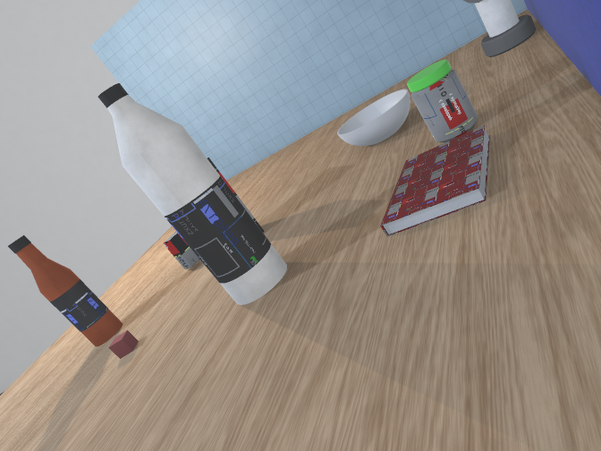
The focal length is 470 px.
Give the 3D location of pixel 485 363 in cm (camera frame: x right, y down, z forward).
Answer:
(12.3, 9.2, 30.2)

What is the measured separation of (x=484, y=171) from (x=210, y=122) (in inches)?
48.16

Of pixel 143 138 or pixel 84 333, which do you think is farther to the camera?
pixel 84 333

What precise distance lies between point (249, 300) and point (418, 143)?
0.38 meters

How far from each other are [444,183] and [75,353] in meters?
0.79

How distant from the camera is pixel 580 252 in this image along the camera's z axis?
33.2 cm

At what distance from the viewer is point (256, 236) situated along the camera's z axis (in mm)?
622

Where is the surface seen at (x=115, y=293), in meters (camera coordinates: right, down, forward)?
(-0.454, 0.167, 1.190)

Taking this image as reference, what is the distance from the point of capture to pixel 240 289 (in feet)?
2.04

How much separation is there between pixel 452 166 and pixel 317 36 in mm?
928

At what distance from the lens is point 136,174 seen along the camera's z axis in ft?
1.88

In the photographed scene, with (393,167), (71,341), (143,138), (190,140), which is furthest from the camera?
(71,341)

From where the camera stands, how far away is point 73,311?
0.86 meters

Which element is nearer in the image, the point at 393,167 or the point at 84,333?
the point at 393,167

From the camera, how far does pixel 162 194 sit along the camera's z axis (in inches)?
22.69

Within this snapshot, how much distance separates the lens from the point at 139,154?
0.56 m

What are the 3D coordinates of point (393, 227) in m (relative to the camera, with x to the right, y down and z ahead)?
(0.110, 0.003, 0.540)

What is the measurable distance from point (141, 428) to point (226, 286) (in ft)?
0.63

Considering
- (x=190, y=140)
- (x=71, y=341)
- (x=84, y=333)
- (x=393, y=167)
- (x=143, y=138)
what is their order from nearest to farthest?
(x=143, y=138) → (x=190, y=140) → (x=393, y=167) → (x=84, y=333) → (x=71, y=341)

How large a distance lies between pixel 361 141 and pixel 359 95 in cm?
55.4

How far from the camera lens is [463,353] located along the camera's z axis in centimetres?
32.2

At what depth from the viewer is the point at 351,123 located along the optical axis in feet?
3.27
